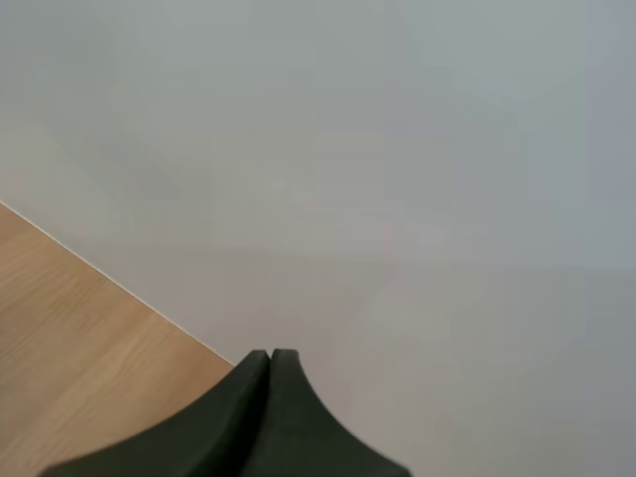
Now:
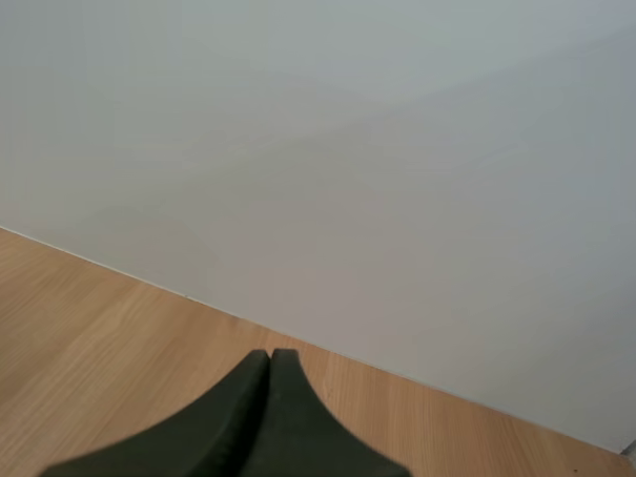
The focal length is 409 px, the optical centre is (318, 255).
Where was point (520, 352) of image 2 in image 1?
out of view
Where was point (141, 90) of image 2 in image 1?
[154, 148]
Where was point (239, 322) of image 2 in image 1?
hidden
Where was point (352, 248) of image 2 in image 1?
[372, 368]
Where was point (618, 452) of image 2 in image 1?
out of view
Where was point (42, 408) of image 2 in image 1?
[18, 476]
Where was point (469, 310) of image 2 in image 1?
[492, 464]
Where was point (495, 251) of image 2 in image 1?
[542, 435]
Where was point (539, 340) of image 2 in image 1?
out of view
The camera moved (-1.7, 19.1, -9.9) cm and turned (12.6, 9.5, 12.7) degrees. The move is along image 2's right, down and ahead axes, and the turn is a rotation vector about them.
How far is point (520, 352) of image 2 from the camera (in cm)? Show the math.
In image 1: out of view, so can't triangulate
Depth ≈ 48.8 cm
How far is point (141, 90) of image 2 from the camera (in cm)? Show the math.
In image 1: (154, 148)
Lens distortion: small
Without the rotation = (154, 148) rotated by (-12.6, -9.5, -12.7) degrees = (63, 283)
Parallax in y = 283 - 90 = 193 px
Pixels from centre = 283 - 255 = 28 px
Depth = (focal length · move down - pixels from centre · move ahead) / parallax = (409 · 19.1 - 28 · (-9.9)) / 193 = (7811.9 - (-277.2)) / 193 = 8089.1 / 193 = 41.9 cm
